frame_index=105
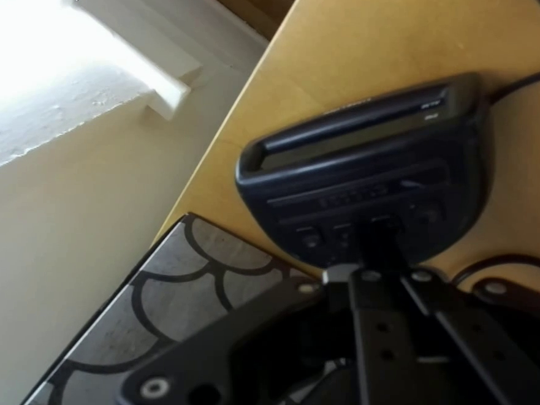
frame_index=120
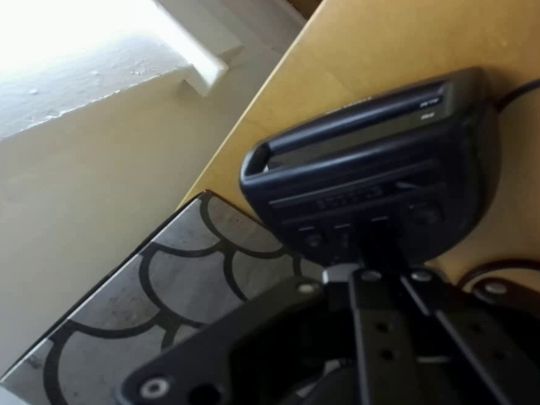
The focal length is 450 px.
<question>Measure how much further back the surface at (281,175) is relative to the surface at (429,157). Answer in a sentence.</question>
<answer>The distance from the camera to the surface at (281,175) minus the distance to the surface at (429,157) comes out to 2.3 centimeters.</answer>
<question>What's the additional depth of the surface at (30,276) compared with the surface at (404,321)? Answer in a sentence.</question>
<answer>With the surface at (404,321) set to zero depth, the surface at (30,276) sits at 24.5 centimeters.</answer>
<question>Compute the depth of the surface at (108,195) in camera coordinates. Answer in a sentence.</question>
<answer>The distance between the camera and the surface at (108,195) comes out to 42.3 centimeters.</answer>
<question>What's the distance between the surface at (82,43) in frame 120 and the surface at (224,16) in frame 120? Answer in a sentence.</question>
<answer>As the crow flies, the surface at (82,43) in frame 120 to the surface at (224,16) in frame 120 is 36.5 centimeters.</answer>
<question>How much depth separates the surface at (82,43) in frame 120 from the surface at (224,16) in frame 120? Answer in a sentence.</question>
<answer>The depth gap between the surface at (82,43) in frame 120 and the farther surface at (224,16) in frame 120 is 31.4 centimeters.</answer>
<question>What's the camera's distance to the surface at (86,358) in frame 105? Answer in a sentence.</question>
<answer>The surface at (86,358) in frame 105 appears at a camera distance of 16.2 centimeters.</answer>
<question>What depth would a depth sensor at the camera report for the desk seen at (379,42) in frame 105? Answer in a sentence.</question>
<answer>By my estimate, the desk seen at (379,42) in frame 105 is 17.4 centimeters from the camera.</answer>
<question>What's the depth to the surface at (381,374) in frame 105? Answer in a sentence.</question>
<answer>The surface at (381,374) in frame 105 appears at a camera distance of 8.0 centimeters.</answer>
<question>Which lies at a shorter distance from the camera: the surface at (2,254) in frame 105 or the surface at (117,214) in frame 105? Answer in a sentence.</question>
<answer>Weighing the surface at (2,254) in frame 105 against the surface at (117,214) in frame 105 for camera distance, the nearer is the surface at (2,254) in frame 105.</answer>
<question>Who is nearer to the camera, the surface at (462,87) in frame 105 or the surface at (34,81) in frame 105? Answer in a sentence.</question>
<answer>Of the surface at (34,81) in frame 105 and the surface at (462,87) in frame 105, the one nearer the lens is the surface at (462,87) in frame 105.</answer>
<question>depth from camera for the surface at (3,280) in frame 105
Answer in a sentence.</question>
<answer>Relative to the camera, the surface at (3,280) in frame 105 sits at a depth of 34.6 centimeters.</answer>
